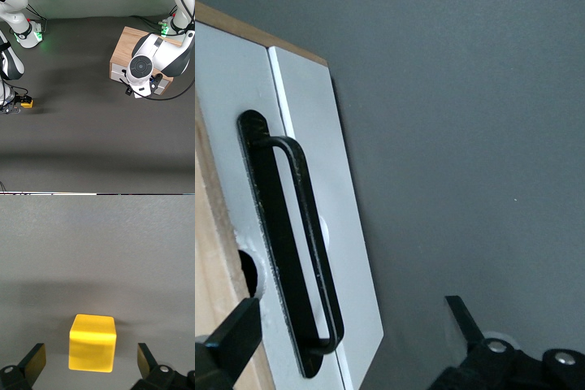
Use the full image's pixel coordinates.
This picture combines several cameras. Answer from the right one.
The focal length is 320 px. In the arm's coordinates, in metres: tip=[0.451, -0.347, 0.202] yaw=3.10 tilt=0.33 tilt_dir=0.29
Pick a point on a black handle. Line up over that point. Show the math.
Black handle: at (293, 244)
Going straight down, the gripper lands at: (419, 218)
Error right in the image ≈ -0.075 m
Error up in the image ≈ 0.011 m, after correcting for the viewing angle (in raw pixels, the point is below the landing spot)
Image right, in the arm's axes = (cos(yaw), sin(yaw)) = (cos(3.10), sin(3.10)) = (-0.999, 0.042)
Image up, in the arm's axes = (-sin(yaw), cos(yaw)) = (-0.042, -0.999)
Move = error right × image right + error up × image up = -0.075 × (-0.999, 0.042) + 0.011 × (-0.042, -0.999) = (0.074, -0.014) m
Goal = tip + move = (0.451, -0.347) + (0.074, -0.014) = (0.525, -0.361) m
Distance to move = √(0.074² + (-0.014)²) = 0.075 m
Already lined up (within 0.02 m)? 0.075 ≥ 0.02, so no
